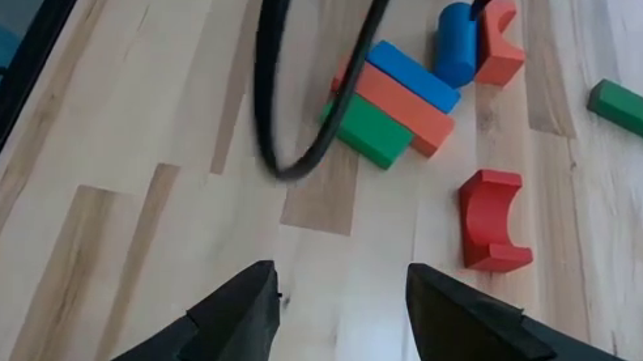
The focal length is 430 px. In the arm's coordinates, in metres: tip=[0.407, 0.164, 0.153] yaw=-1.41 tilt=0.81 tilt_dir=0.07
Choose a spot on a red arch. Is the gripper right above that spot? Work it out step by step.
Red arch: pixel (493, 186)
Spot straight below the gripper: (296, 350)
Gap right in the picture ≈ 0.125 m
Gap up in the picture ≈ 0.099 m
Picture right, in the arm's axes = (cos(yaw), sin(yaw)) = (cos(-1.41), sin(-1.41)) = (0.160, -0.987)
Picture up, in the arm's axes = (-sin(yaw), cos(yaw)) = (0.987, 0.160)
Move = gap right * picture right + gap up * picture up = 0.125 * (0.160, -0.987) + 0.099 * (0.987, 0.160) = (0.118, -0.108) m
New position = tip + move = (0.407, 0.164) + (0.118, -0.108) = (0.525, 0.056) m
Length of the move = sqrt(0.118^2 + (-0.108)^2) = 0.160 m
Lined up (within 0.02 m)? 0.160 >= 0.02, so no
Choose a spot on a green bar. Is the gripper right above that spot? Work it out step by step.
Green bar: pixel (631, 111)
Spot straight below the gripper: (296, 350)
Gap right in the picture ≈ 0.261 m
Gap up in the picture ≈ 0.179 m
Picture right, in the arm's axes = (cos(yaw), sin(yaw)) = (cos(-1.41), sin(-1.41)) = (0.160, -0.987)
Picture up, in the arm's axes = (-sin(yaw), cos(yaw)) = (0.987, 0.160)
Move = gap right * picture right + gap up * picture up = 0.261 * (0.160, -0.987) + 0.179 * (0.987, 0.160) = (0.218, -0.229) m
New position = tip + move = (0.407, 0.164) + (0.218, -0.229) = (0.625, -0.065) m
Length of the move = sqrt(0.218^2 + (-0.229)^2) = 0.316 m
Lined up (within 0.02 m)? 0.316 >= 0.02, so no
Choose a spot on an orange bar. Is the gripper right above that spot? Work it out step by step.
Orange bar: pixel (379, 88)
Spot straight below the gripper: (296, 350)
Gap right in the picture ≈ 0.057 m
Gap up in the picture ≈ 0.179 m
Picture right, in the arm's axes = (cos(yaw), sin(yaw)) = (cos(-1.41), sin(-1.41)) = (0.160, -0.987)
Picture up, in the arm's axes = (-sin(yaw), cos(yaw)) = (0.987, 0.160)
Move = gap right * picture right + gap up * picture up = 0.057 * (0.160, -0.987) + 0.179 * (0.987, 0.160) = (0.186, -0.028) m
New position = tip + move = (0.407, 0.164) + (0.186, -0.028) = (0.593, 0.136) m
Length of the move = sqrt(0.186^2 + (-0.028)^2) = 0.188 m
Lined up (within 0.02 m)? 0.188 >= 0.02, so no
